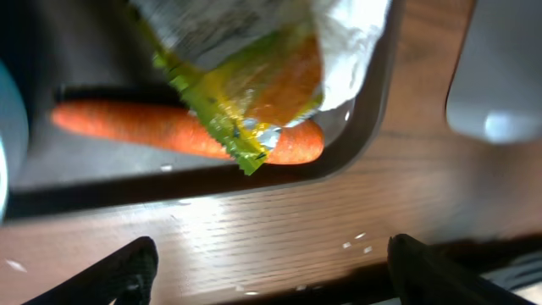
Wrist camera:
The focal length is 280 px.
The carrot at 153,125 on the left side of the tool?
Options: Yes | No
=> Yes
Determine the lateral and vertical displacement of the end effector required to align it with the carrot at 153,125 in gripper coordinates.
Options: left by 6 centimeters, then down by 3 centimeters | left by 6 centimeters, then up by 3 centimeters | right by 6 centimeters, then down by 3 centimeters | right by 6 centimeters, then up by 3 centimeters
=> left by 6 centimeters, then up by 3 centimeters
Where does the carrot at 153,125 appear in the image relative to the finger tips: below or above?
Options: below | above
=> above
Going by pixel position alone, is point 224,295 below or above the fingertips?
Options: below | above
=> below
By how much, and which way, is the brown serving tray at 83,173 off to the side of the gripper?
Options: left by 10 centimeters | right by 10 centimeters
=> left by 10 centimeters
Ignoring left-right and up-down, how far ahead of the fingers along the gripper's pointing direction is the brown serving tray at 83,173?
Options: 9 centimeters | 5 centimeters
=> 5 centimeters
